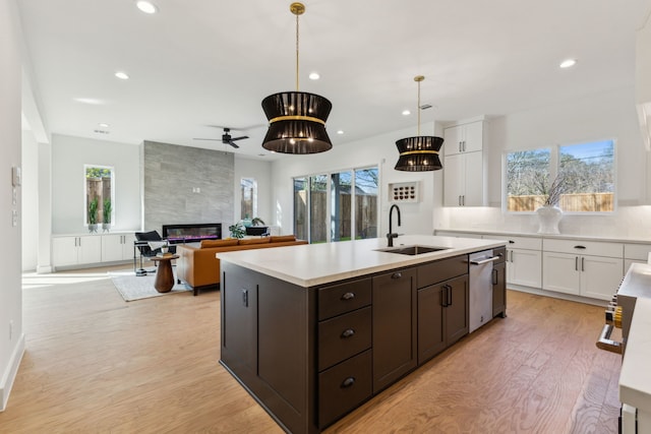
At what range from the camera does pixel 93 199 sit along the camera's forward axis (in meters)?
7.05

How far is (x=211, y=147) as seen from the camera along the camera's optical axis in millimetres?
7930

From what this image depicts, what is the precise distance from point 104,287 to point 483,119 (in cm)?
684

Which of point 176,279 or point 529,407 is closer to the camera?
point 529,407

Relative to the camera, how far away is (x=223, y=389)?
7.13 ft

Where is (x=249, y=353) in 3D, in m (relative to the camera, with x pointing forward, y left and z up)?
(2.11, 0.52, -0.94)

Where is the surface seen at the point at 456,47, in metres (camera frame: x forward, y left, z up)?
(3.00, -1.29, 1.67)

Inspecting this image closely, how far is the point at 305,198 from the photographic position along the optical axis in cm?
857

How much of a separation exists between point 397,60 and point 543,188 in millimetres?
3293

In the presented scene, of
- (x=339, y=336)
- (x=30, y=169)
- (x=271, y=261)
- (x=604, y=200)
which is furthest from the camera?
(x=30, y=169)

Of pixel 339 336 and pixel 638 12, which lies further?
pixel 638 12

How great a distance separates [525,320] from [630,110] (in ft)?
10.3

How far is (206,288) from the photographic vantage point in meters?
4.89

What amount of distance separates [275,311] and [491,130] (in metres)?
5.11

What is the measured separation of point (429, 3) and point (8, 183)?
11.2 ft

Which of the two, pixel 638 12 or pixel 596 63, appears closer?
pixel 638 12

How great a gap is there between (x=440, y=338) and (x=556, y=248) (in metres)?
2.84

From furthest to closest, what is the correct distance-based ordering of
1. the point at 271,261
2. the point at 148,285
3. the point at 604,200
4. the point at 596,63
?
the point at 148,285 → the point at 604,200 → the point at 596,63 → the point at 271,261

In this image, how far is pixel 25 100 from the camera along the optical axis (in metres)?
3.61

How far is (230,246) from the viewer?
4.71m

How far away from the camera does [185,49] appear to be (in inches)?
120

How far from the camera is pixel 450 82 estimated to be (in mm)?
3826

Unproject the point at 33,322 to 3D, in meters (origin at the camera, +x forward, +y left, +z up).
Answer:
(3.41, 3.27, -1.18)
